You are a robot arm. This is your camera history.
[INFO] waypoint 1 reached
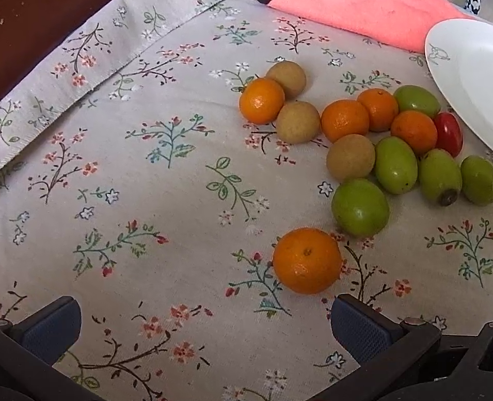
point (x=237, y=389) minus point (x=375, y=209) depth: -1.2 inches
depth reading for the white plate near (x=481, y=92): 11.0 inches
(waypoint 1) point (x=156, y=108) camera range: 10.6 inches
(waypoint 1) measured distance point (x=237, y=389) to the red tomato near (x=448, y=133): 8.1 inches
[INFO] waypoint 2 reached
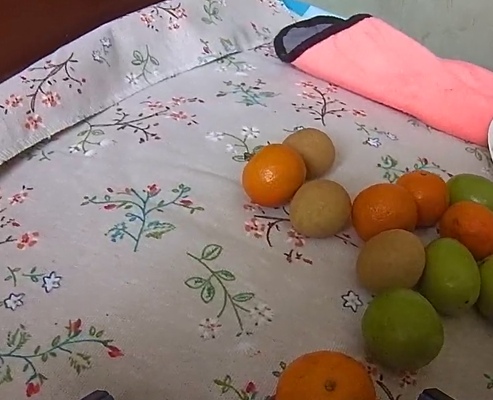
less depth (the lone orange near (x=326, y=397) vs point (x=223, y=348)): the lone orange near (x=326, y=397)
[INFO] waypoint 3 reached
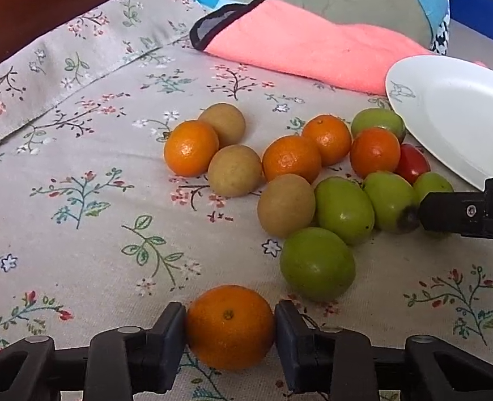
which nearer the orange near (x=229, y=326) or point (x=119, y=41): the orange near (x=229, y=326)
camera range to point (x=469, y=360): 3.2 inches
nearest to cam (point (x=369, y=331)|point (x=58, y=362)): point (x=58, y=362)
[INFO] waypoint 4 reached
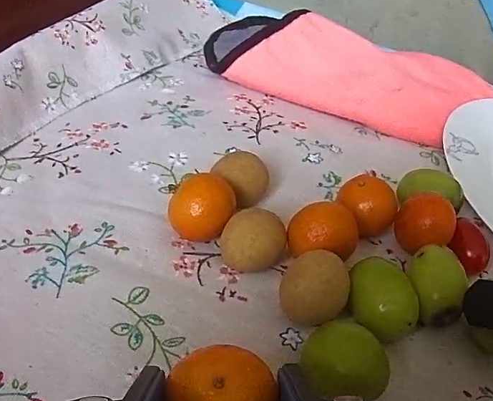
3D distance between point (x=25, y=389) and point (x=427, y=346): 6.4 inches
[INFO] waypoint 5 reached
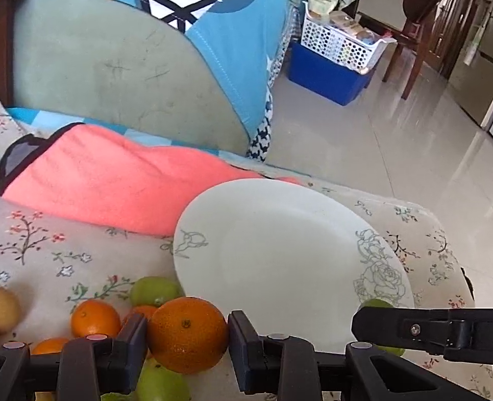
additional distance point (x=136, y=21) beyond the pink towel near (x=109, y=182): 2.9 inches
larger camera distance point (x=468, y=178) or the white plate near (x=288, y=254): point (x=468, y=178)
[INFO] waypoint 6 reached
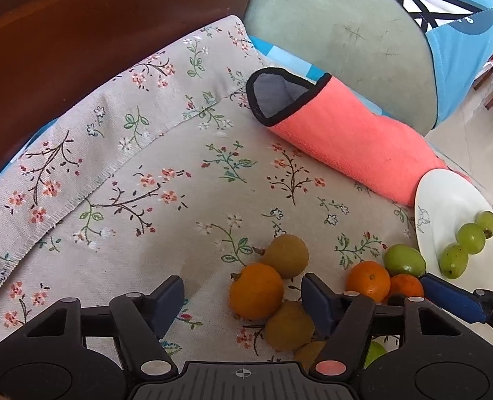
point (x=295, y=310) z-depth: 6.1 inches
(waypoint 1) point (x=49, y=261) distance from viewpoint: 8.0 inches
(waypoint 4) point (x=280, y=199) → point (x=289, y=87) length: 3.9 inches
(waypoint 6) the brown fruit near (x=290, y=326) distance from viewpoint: 5.9 inches
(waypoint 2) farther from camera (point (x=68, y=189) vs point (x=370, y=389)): point (x=68, y=189)
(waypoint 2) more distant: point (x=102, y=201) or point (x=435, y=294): point (x=102, y=201)
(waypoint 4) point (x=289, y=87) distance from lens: 13.5 inches
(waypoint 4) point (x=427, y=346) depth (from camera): 8.4 inches
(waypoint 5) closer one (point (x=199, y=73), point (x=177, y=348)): point (x=177, y=348)
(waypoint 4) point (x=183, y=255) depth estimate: 9.3 inches
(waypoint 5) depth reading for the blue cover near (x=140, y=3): 14.1 inches
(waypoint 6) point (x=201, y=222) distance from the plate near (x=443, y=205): 9.8 inches
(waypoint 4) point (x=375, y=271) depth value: 8.4 inches
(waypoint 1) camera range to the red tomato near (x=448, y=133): 9.3 inches
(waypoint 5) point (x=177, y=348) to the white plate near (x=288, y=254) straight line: 7.8 inches
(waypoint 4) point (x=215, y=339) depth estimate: 8.1 inches
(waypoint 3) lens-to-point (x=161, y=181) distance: 9.1 inches
